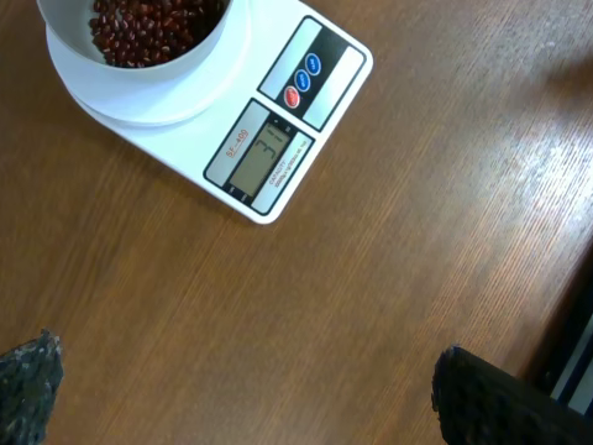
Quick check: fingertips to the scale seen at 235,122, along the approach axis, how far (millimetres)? 220 mm
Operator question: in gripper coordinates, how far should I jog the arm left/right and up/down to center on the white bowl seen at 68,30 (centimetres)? left by 11.7 cm / up by 7.1 cm
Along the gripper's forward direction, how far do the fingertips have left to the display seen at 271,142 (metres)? 0.217 m
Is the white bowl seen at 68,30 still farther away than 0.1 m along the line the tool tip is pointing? yes
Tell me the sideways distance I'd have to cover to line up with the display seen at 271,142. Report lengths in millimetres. right by 13 mm
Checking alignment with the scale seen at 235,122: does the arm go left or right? left
